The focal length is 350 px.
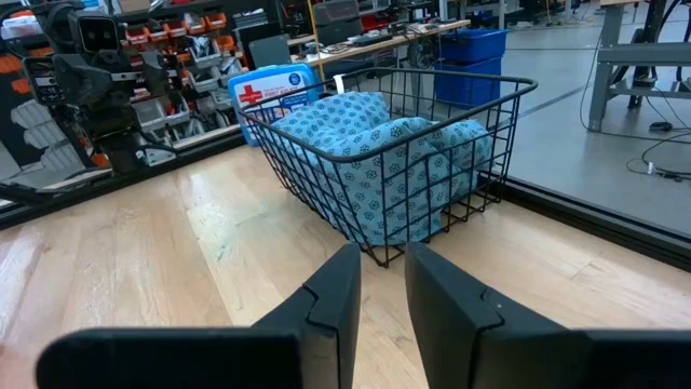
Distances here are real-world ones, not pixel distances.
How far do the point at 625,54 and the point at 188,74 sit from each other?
8.653ft

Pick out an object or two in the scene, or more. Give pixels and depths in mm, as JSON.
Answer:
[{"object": "blue patterned cloth", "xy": [389, 152], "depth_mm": 270}]

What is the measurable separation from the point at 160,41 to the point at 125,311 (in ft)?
6.936

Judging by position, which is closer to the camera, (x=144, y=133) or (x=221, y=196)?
(x=221, y=196)

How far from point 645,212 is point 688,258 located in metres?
1.724

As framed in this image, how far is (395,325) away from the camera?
26.1cm

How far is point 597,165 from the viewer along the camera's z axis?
1974 mm

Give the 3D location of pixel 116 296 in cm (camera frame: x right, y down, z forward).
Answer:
(-23.4, 9.9, 35.6)

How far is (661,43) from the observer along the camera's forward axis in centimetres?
190.3

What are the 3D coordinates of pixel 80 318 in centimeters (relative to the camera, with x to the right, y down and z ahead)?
(-25.6, 11.4, 33.6)

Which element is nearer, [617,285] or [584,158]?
[617,285]

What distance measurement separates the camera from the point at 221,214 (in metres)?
0.472

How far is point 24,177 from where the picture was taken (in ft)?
7.299

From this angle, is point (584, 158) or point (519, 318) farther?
point (584, 158)

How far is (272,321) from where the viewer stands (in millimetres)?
61

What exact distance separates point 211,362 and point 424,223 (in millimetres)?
312

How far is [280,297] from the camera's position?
0.310m

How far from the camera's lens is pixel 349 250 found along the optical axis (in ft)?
0.326
